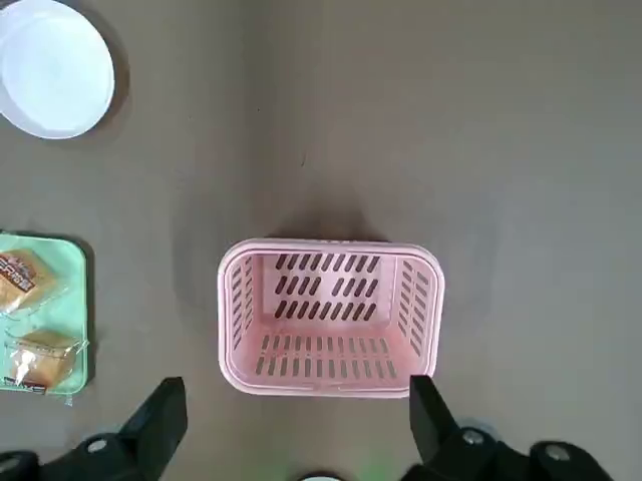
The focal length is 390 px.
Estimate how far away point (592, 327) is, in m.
0.645
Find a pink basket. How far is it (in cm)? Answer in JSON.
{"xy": [322, 318], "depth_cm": 63.8}
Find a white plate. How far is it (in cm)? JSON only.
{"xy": [56, 67], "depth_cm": 55.2}
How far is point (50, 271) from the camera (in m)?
0.614
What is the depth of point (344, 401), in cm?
66.8
